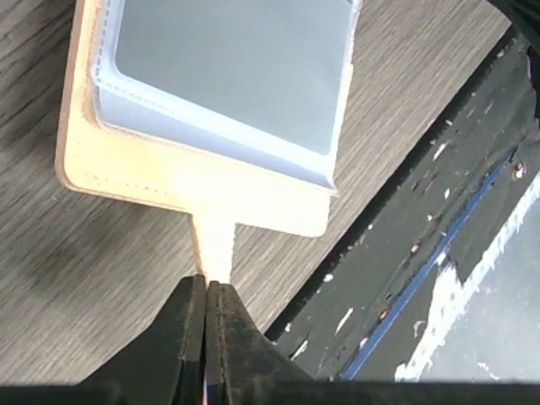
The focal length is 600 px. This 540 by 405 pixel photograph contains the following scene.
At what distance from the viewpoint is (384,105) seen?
24.7cm

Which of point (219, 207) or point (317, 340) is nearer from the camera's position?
point (219, 207)

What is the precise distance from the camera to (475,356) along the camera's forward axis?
0.41 metres

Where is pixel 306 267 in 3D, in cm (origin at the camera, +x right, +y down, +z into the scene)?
(1.4, 2.5, 23.8)

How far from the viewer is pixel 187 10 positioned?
0.14 m

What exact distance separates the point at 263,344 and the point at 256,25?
9.1 cm

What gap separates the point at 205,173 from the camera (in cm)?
14.8

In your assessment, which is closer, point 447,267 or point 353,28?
point 353,28

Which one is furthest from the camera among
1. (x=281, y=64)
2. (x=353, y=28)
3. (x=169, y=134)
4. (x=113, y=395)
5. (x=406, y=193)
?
(x=406, y=193)

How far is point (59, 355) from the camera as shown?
0.16m

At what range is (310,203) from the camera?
184mm

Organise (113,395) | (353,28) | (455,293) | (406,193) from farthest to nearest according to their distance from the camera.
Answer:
(455,293) > (406,193) > (353,28) > (113,395)

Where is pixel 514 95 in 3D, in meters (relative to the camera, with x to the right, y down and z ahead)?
(0.130, -0.057, 0.337)

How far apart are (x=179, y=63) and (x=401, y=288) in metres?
0.20

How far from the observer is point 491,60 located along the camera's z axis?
1.025ft

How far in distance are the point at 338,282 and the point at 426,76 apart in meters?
0.10

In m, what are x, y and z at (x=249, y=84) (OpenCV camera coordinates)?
(-0.006, -0.031, 0.159)

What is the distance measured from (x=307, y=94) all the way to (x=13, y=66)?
8.4 centimetres

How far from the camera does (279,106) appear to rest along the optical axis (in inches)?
6.64

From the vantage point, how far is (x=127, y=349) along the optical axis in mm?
95

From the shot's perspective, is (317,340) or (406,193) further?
(406,193)

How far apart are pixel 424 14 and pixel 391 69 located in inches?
1.11

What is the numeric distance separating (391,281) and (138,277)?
6.06 inches
